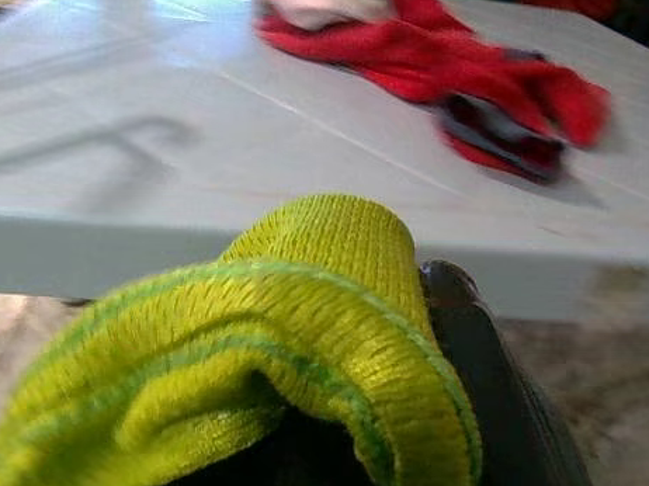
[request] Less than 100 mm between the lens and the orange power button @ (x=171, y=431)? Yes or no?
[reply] I can't answer that: there isn't an orange power button in the photo.
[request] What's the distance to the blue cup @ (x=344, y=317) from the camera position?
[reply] This photo doesn't show any blue cup.
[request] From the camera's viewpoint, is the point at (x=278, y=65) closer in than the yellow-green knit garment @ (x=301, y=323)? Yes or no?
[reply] no
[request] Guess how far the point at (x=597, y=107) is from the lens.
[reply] roughly 419 mm
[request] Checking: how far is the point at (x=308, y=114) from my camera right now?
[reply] roughly 384 mm
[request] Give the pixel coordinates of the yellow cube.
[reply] This photo doesn't show any yellow cube.
